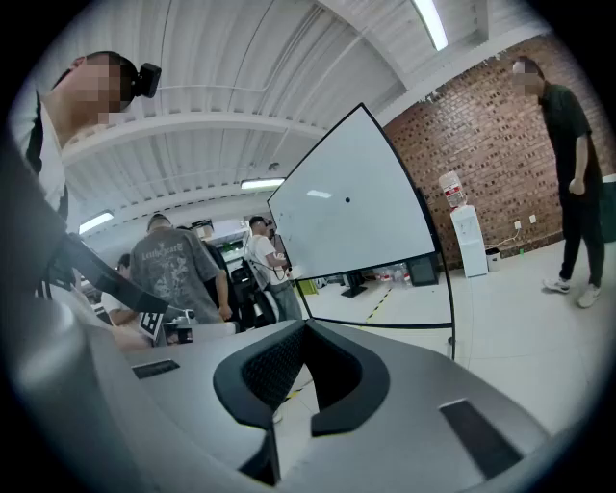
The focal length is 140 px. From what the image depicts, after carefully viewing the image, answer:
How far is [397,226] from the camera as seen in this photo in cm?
82.2

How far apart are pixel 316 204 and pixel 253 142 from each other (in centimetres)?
217.0

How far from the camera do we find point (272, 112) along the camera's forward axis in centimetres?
182.4

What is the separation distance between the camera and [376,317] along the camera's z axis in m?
1.90

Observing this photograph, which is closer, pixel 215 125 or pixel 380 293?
pixel 215 125

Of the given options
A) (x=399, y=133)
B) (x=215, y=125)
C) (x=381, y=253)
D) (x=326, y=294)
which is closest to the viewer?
(x=381, y=253)

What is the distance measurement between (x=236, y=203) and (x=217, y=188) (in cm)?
71.9

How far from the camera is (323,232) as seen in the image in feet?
4.15

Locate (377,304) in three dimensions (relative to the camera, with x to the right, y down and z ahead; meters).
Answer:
(1.201, 1.001, 2.193)

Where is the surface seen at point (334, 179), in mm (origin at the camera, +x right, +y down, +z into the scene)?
(219, -505, 1054)

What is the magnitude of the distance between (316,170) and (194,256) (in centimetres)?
113.4

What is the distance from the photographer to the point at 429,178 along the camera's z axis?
1.95 m

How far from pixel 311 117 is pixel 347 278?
3.46 metres

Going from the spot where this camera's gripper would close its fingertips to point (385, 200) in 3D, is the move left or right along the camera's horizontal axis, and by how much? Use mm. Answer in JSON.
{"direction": "right", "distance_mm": 509}

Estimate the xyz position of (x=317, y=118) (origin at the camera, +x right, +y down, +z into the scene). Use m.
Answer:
(0.213, -2.428, 2.276)

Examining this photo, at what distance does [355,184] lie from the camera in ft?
3.10

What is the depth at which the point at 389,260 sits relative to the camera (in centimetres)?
89.9

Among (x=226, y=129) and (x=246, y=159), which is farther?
(x=246, y=159)

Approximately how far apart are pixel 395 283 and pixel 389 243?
2.01m

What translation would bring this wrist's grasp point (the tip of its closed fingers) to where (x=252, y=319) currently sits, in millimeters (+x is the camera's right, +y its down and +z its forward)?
(-837, 1120, 1971)

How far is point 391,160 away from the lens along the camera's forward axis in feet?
2.41

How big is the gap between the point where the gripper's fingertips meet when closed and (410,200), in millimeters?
929

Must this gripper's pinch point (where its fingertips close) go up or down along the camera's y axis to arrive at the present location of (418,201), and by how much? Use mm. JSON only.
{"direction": "up", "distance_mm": 302}

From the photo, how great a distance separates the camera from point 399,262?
84.3cm

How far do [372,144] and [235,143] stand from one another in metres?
2.46

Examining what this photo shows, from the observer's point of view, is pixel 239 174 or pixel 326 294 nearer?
pixel 239 174

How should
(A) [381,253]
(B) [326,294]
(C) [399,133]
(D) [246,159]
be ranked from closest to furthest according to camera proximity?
(A) [381,253], (C) [399,133], (D) [246,159], (B) [326,294]
